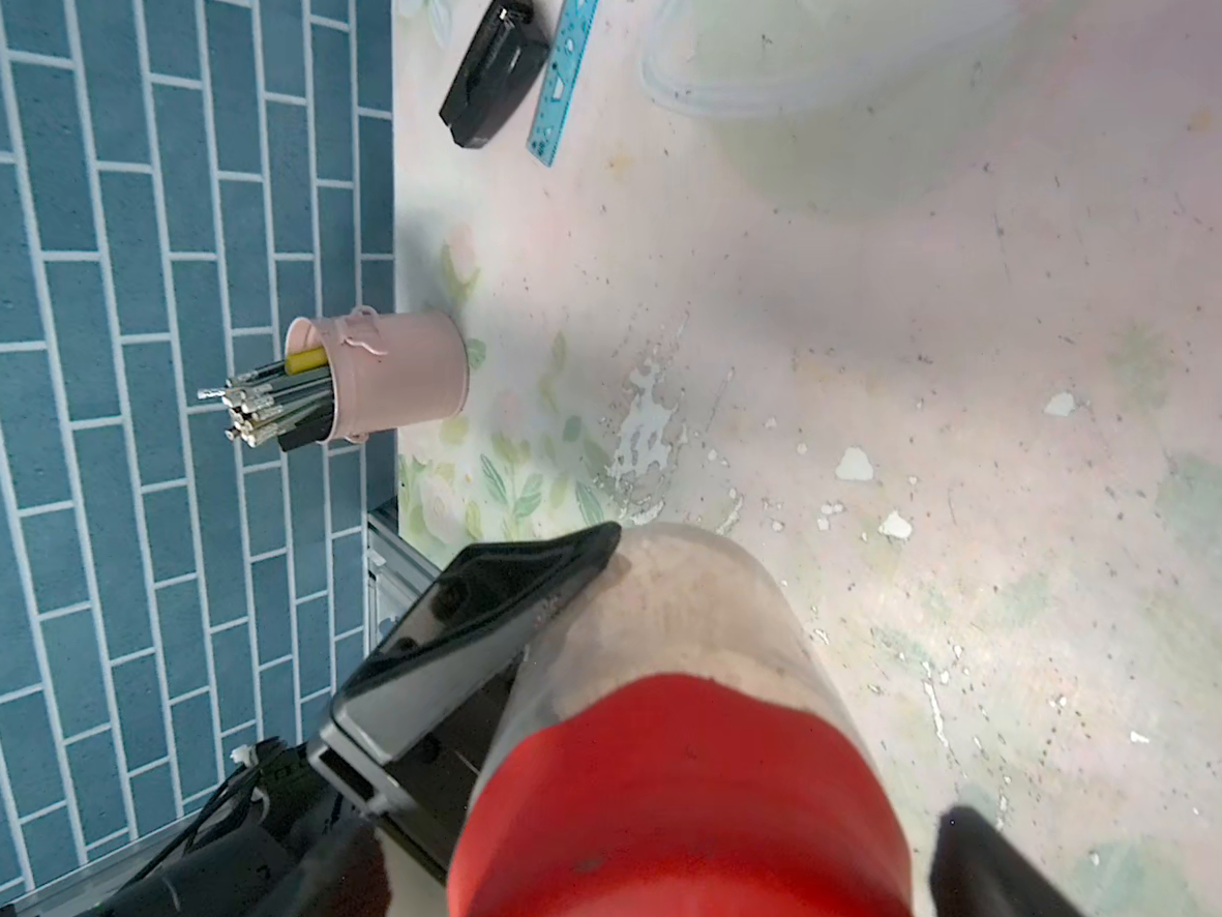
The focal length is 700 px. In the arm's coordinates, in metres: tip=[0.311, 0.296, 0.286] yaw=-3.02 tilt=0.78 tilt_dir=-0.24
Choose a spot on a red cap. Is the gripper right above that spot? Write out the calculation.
Red cap: pixel (676, 889)
Spot straight below the gripper: (644, 843)
Error right in the picture ≈ 0.017 m
Error up in the picture ≈ 0.013 m, ignoring height (the point only appears below the landing spot because of the viewpoint)
Picture right, in the arm's axes = (cos(yaw), sin(yaw)) = (cos(-3.02), sin(-3.02)) = (-0.993, -0.121)
Picture up, in the arm's axes = (-sin(yaw), cos(yaw)) = (0.121, -0.993)
Move = error right * picture right + error up * picture up = 0.017 * (-0.993, -0.121) + 0.013 * (0.121, -0.993) = (-0.015, -0.015) m
New position = tip + move = (0.311, 0.296) + (-0.015, -0.015) = (0.296, 0.281) m
Length of the move = sqrt((-0.015)^2 + (-0.015)^2) = 0.021 m
Lined up (within 0.02 m)? 0.021 >= 0.02, so no
